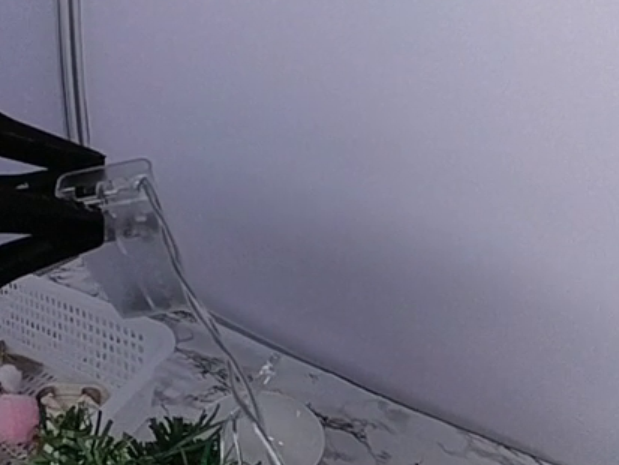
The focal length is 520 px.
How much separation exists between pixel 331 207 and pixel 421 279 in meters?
0.120

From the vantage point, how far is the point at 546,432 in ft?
1.539

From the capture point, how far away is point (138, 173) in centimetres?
15.2

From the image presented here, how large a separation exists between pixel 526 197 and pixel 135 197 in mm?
358

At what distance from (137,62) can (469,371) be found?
22.40 inches

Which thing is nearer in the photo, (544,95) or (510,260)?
(544,95)

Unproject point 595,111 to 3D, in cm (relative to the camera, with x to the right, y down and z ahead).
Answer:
(22.6, -9.7, 35.9)

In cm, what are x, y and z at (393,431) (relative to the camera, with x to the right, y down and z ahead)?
(9.0, 21.1, 51.8)

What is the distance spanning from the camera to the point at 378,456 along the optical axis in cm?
48.6

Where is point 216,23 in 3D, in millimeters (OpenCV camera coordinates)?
(-106, -239, 552)

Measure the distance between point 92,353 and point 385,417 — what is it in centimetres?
33.6

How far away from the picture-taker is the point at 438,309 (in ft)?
1.654

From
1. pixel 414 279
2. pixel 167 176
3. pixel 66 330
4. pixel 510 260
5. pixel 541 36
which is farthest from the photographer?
pixel 167 176

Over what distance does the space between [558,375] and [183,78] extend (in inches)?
21.22

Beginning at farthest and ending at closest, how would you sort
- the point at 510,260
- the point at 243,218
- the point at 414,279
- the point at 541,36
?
the point at 243,218
the point at 414,279
the point at 510,260
the point at 541,36

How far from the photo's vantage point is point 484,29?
0.391m

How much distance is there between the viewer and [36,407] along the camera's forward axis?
0.467 m

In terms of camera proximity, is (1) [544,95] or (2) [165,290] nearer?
(2) [165,290]

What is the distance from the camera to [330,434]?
512 mm

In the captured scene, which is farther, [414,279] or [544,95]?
[414,279]

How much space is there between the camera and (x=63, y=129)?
0.781 m

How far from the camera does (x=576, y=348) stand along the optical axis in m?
0.426

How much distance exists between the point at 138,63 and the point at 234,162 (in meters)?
0.211
